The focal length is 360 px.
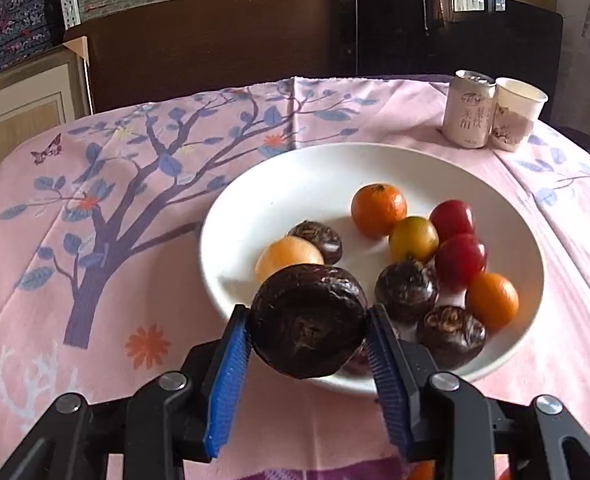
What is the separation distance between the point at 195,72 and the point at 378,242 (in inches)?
38.33

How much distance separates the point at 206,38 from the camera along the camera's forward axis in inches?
37.32

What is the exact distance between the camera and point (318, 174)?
13.05 inches

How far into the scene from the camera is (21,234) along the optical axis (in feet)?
0.972

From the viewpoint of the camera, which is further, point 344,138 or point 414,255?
point 344,138

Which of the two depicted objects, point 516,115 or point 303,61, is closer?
point 516,115

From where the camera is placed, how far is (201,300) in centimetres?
24.5

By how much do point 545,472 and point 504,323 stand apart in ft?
0.556

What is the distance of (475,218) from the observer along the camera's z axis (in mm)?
288

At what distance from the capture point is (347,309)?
0.113 m

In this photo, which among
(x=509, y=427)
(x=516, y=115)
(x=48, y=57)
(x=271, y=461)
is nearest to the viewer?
(x=509, y=427)

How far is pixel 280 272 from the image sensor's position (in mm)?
117

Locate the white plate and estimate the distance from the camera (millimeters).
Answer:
(289, 188), 317 millimeters

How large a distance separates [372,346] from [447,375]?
1.26 inches

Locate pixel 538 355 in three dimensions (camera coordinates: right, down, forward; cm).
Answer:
(17.2, 8.4, 20.0)

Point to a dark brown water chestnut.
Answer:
(308, 321)

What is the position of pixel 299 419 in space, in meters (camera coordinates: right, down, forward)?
(0.002, 0.102, 0.185)

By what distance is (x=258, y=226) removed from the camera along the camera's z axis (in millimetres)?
285
